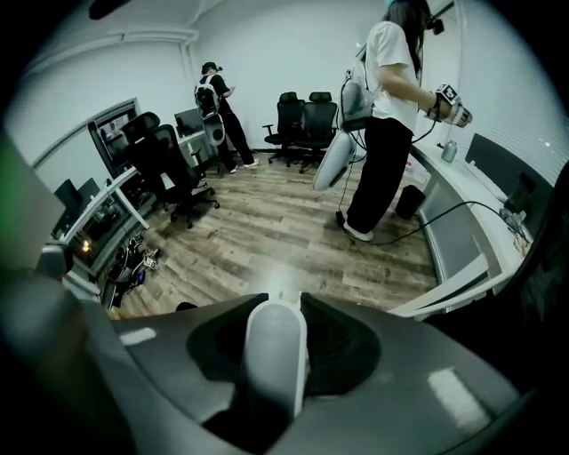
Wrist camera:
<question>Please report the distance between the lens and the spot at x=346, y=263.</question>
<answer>about 93.5 centimetres</answer>
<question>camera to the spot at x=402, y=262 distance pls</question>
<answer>about 87.8 centimetres</answer>
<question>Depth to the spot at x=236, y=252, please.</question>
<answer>about 107.4 centimetres</answer>
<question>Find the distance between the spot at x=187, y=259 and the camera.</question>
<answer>about 105.4 centimetres</answer>
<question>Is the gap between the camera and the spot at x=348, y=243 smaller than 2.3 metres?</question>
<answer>yes</answer>
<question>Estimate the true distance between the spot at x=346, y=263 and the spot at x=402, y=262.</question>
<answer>about 51.2 centimetres</answer>
